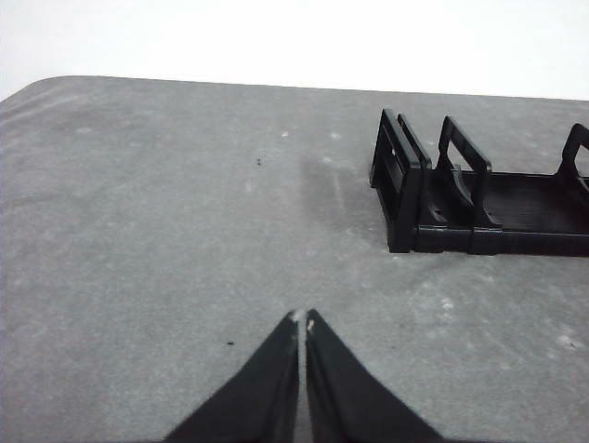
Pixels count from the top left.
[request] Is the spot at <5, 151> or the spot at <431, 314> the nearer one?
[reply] The spot at <431, 314>.
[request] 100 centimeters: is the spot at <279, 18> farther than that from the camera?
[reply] No.
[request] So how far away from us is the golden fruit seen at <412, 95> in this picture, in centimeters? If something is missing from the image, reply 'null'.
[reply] null
